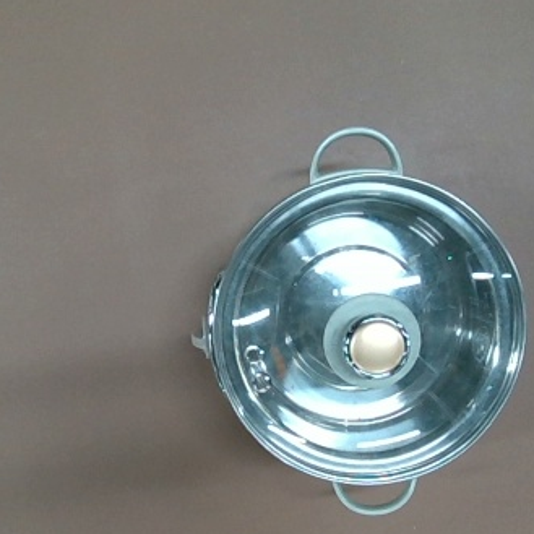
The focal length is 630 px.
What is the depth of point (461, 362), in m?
0.530
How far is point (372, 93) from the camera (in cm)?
58.1
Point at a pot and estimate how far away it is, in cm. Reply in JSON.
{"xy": [374, 344], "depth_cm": 42.9}
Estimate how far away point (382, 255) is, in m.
0.568
